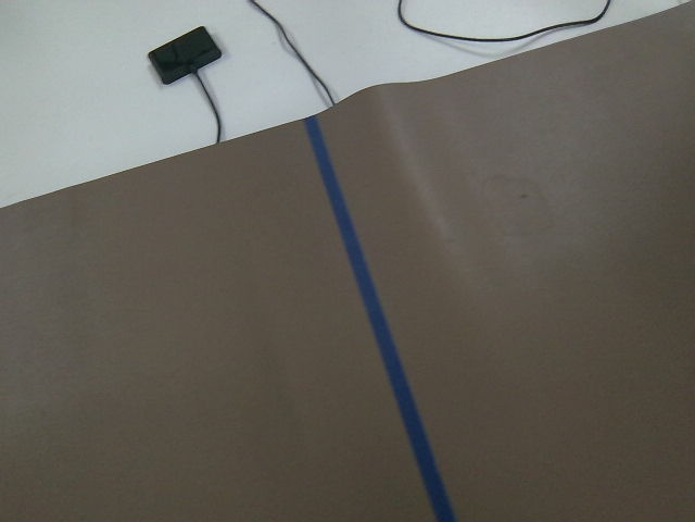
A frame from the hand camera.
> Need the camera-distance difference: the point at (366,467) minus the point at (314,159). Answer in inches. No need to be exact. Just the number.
-3
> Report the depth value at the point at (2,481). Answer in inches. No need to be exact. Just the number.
12
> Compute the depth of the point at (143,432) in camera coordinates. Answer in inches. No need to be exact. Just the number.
12
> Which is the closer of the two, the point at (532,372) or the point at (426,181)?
point at (532,372)
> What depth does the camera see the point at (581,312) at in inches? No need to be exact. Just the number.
12
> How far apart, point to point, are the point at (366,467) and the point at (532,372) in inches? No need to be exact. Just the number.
4
